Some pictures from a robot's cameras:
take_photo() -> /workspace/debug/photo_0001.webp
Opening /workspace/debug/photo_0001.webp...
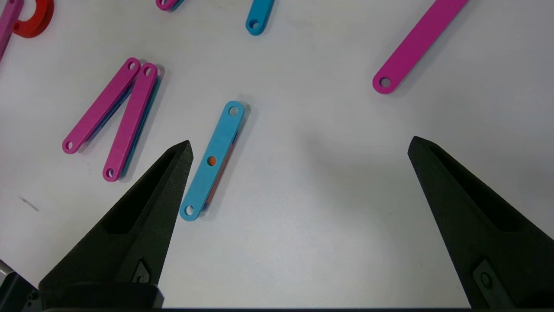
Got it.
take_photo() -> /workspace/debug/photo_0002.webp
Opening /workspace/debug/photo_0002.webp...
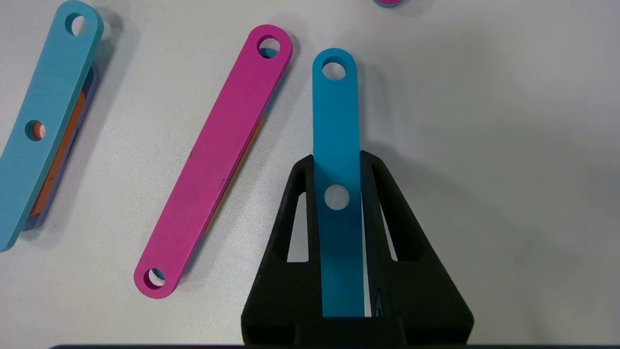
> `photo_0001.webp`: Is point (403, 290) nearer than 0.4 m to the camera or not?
Yep
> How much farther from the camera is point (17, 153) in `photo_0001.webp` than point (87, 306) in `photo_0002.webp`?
0.186 m
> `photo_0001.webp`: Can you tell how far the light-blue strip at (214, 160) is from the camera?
0.265 m
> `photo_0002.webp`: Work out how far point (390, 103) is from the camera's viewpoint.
0.139 m
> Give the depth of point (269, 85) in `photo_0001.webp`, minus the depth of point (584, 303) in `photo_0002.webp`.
0.129 m
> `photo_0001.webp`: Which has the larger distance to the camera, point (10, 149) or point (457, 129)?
Point (10, 149)
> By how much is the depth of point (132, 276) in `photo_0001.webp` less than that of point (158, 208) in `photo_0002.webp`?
0.076 m
